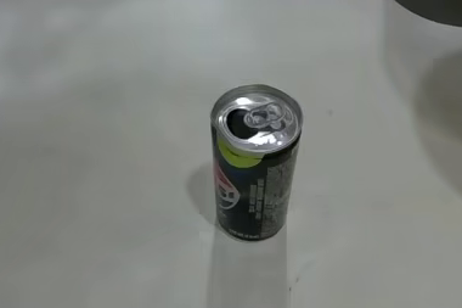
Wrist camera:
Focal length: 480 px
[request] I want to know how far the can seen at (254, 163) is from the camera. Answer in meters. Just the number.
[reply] 0.263
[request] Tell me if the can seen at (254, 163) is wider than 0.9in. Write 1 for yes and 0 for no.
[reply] 1
